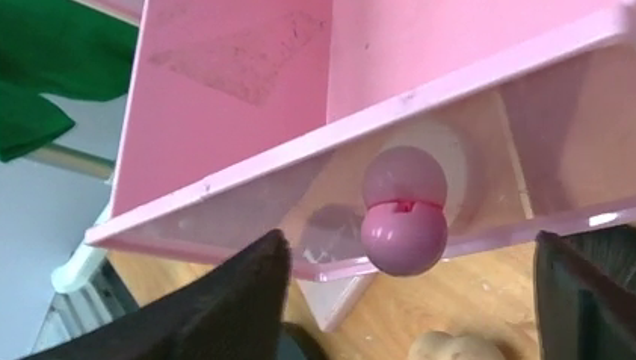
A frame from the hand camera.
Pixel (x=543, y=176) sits 4.8 inches from the camera.
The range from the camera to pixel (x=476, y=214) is 5.8 inches.
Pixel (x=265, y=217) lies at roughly 6.3 inches from the camera.
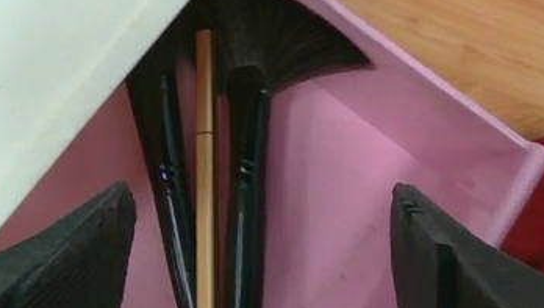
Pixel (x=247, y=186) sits 9.5 inches from the camera.
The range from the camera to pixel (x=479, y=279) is 3.5 inches.
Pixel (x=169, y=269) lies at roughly 9.6 inches from the camera.
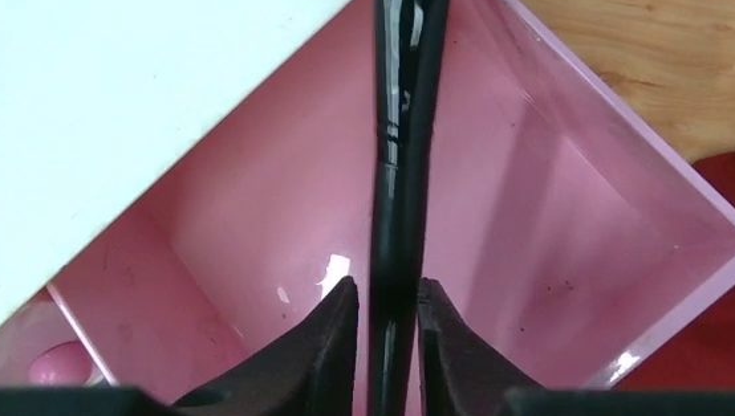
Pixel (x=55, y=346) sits 7.9 inches from the camera.
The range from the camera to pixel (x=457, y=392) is 2.9 inches.
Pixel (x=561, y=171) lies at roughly 7.7 inches from the camera.
